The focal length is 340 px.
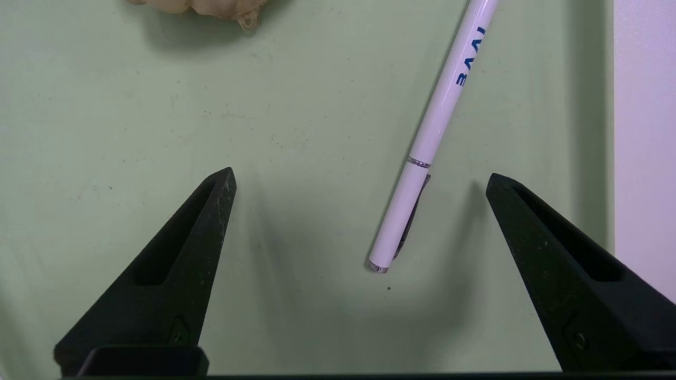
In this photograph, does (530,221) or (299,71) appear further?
(299,71)

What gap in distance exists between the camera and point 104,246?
0.495 ft

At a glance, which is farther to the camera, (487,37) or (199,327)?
(487,37)

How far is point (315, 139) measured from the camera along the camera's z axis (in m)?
0.134

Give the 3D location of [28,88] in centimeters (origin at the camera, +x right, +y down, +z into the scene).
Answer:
(-12.4, -4.2, 13.6)

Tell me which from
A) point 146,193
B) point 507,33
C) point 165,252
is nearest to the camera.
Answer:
point 165,252

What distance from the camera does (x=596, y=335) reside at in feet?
0.234

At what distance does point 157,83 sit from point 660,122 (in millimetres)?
193

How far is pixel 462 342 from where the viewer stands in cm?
15.3

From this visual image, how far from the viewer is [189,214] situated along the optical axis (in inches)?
3.74

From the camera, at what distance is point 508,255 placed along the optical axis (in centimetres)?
14.1

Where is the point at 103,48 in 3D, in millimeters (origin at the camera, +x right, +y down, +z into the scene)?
(-91, -56, 130)

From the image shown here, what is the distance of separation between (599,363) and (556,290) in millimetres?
18

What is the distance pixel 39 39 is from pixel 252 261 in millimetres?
120

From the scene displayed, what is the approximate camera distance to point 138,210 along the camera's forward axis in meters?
0.146

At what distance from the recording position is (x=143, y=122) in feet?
0.448

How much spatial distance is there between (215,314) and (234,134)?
84 millimetres

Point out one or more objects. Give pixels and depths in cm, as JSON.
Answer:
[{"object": "pen", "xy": [432, 136], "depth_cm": 12.5}]
